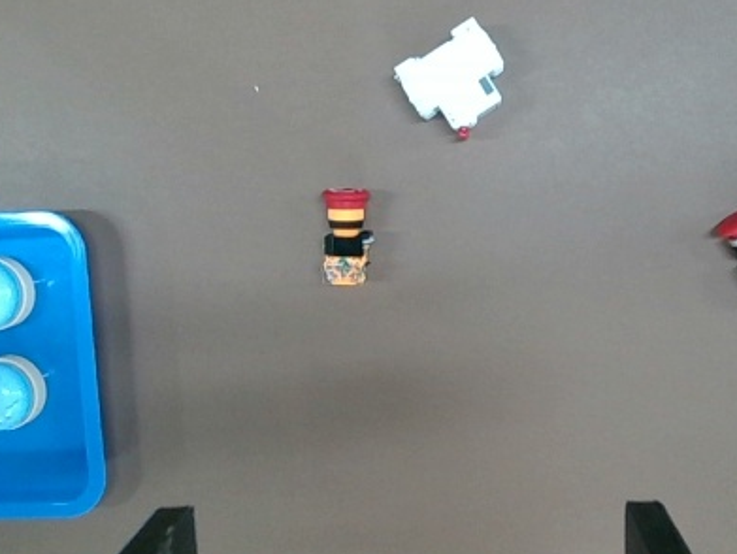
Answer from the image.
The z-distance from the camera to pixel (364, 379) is 0.636 m.
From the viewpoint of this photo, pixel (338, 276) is 0.598 m away.
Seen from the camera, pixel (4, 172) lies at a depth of 0.667 m.
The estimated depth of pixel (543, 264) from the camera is 0.596 m.
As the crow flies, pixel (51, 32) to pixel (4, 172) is 0.127 m.
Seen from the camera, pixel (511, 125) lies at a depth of 0.586 m.
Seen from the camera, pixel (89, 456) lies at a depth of 0.650 m.
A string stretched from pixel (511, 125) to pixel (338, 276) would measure 0.188 m.
